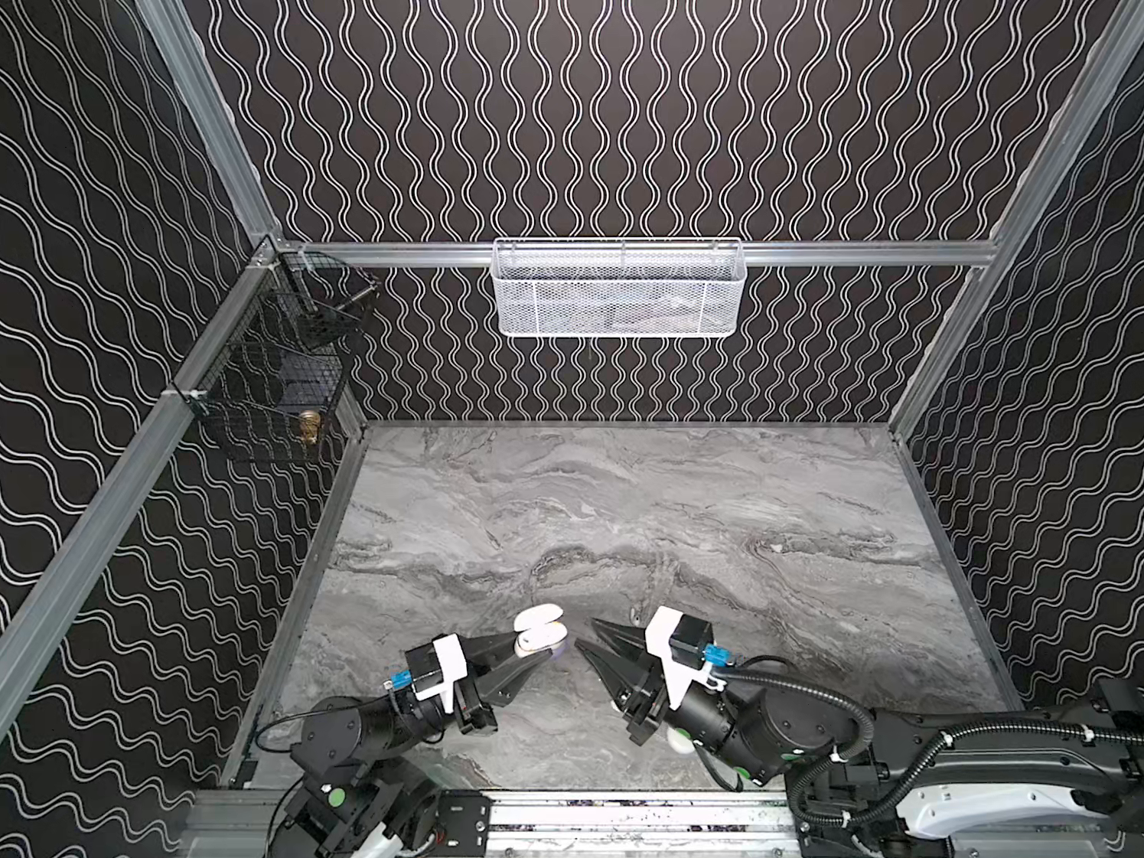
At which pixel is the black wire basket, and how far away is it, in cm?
(288, 341), 101.8 cm
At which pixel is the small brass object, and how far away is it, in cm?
(310, 419), 83.4 cm
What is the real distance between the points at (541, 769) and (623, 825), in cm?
13.3
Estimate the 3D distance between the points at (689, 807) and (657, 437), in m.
0.687
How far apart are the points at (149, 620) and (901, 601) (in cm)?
110.2
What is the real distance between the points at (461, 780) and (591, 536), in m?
0.445
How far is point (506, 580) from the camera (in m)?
0.999
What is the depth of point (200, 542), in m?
0.788
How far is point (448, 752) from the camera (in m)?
0.824
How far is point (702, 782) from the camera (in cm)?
79.9
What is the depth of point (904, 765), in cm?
47.1
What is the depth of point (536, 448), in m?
1.192
